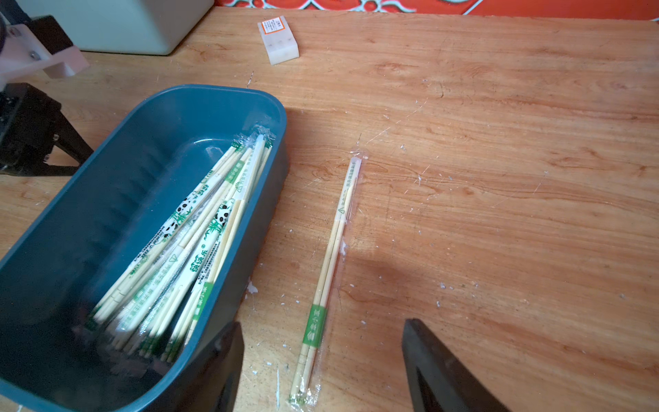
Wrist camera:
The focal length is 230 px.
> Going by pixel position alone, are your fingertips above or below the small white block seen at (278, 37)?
below
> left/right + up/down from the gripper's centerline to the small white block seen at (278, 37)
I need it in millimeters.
76 to the left and 142 up
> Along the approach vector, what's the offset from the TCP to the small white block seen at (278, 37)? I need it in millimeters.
380
